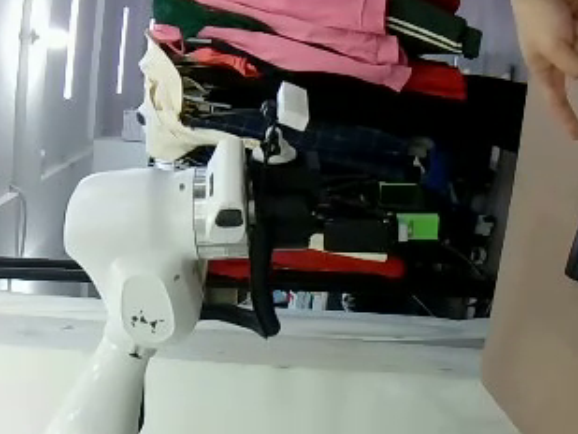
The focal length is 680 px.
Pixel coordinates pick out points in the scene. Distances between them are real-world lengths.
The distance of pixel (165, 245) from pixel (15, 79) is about 3.36 m.
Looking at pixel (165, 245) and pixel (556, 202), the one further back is pixel (556, 202).
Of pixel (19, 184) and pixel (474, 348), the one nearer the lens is pixel (474, 348).
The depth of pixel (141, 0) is 5.84 m.
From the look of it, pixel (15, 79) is 3.54 m from the camera.
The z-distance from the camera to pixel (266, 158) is 0.59 m.
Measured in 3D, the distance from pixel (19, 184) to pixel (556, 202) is 3.51 m.
